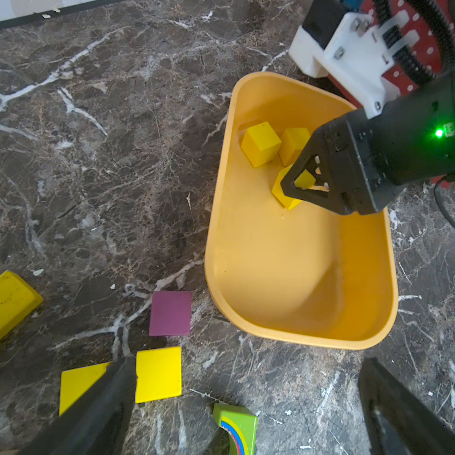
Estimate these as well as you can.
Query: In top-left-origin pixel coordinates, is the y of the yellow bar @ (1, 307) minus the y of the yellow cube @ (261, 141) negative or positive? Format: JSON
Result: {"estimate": "positive"}
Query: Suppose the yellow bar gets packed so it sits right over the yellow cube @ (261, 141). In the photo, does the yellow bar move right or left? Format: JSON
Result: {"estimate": "right"}
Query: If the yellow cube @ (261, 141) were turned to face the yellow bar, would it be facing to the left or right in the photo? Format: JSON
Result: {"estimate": "left"}
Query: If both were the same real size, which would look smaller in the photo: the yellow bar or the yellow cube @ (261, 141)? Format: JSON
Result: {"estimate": "the yellow cube"}
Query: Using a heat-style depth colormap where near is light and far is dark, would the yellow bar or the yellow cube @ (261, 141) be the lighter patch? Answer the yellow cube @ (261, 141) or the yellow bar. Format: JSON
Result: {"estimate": "the yellow bar"}
